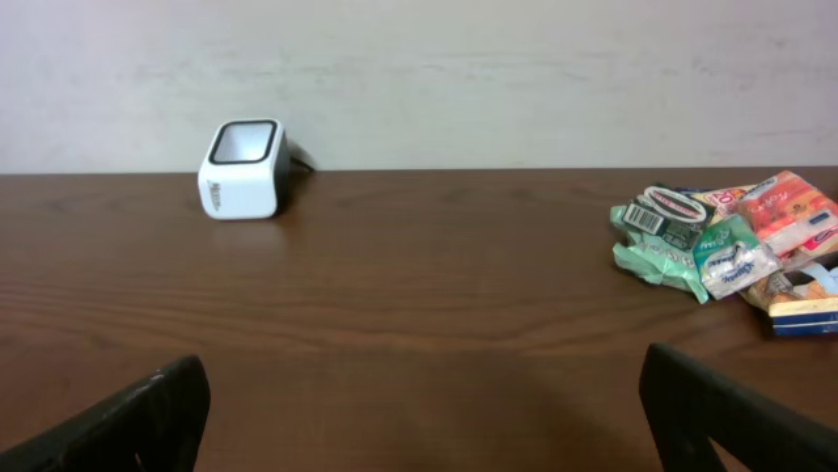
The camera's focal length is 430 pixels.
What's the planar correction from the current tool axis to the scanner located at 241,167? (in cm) Shift 19.9 cm left and 5.9 cm down.
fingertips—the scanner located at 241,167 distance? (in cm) I estimate 44.6 cm.
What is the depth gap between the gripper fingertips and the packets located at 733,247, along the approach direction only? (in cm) Close to 25.3 cm.
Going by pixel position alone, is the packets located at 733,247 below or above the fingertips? The packets located at 733,247 appears above the fingertips in the shot.
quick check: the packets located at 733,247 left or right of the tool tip Easy: right.
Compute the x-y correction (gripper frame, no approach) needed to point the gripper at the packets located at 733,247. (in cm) Go 27.1 cm right and 8.8 cm down.
